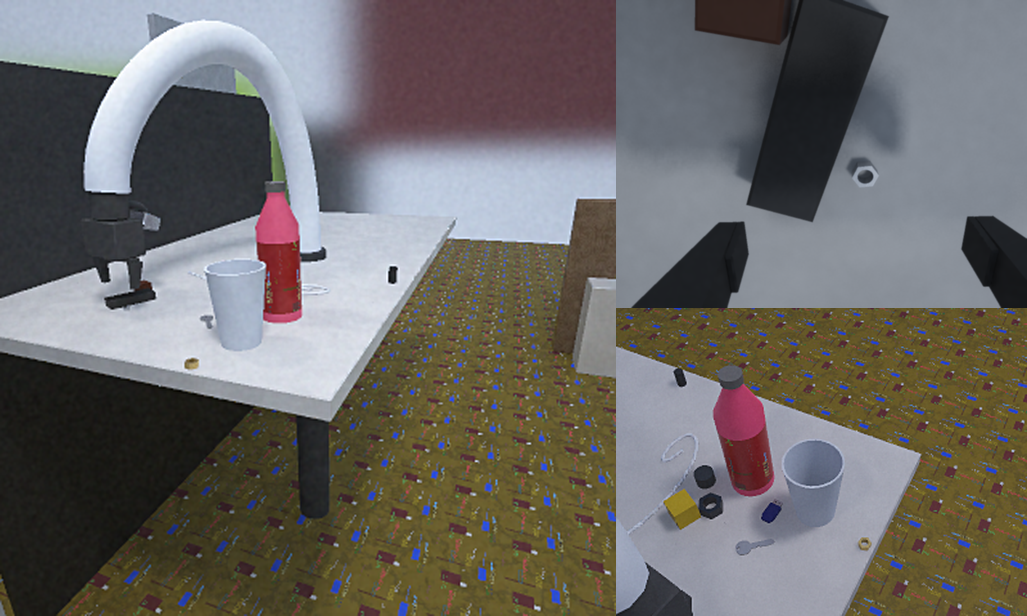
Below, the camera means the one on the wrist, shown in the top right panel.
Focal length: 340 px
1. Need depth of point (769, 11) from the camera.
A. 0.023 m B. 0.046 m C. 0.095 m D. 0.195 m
C
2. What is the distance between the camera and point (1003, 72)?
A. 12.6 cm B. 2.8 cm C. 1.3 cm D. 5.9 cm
A
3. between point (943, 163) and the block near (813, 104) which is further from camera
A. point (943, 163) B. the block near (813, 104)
A
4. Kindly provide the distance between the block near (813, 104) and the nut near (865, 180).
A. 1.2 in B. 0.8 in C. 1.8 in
C
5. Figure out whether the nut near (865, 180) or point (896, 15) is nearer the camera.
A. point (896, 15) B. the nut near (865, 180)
A
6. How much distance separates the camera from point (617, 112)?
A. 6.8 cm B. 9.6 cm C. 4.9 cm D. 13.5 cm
D
